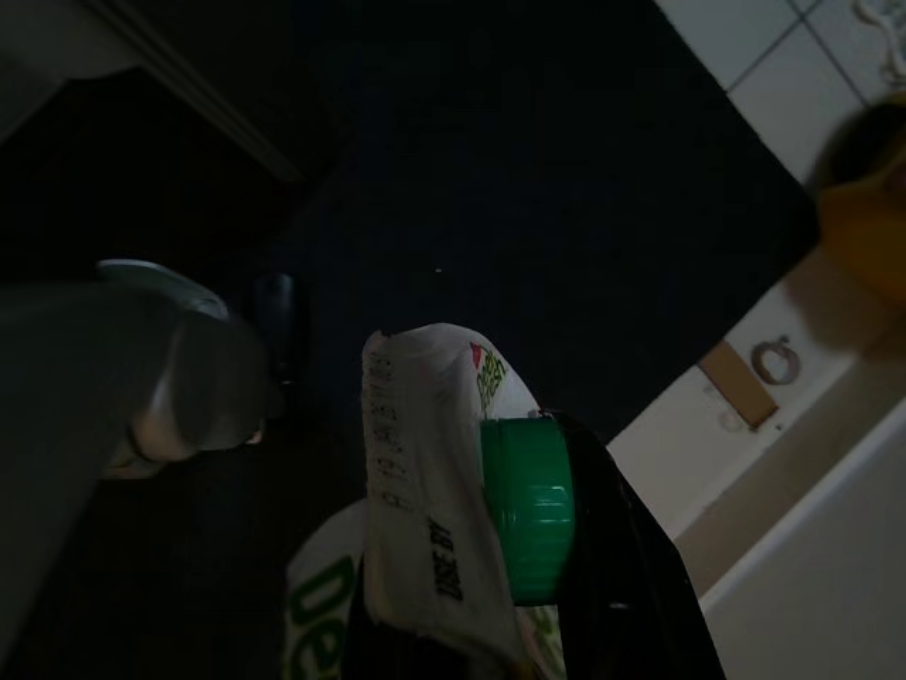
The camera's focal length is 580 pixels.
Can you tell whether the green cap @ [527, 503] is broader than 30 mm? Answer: No
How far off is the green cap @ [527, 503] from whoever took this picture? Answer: 7 cm
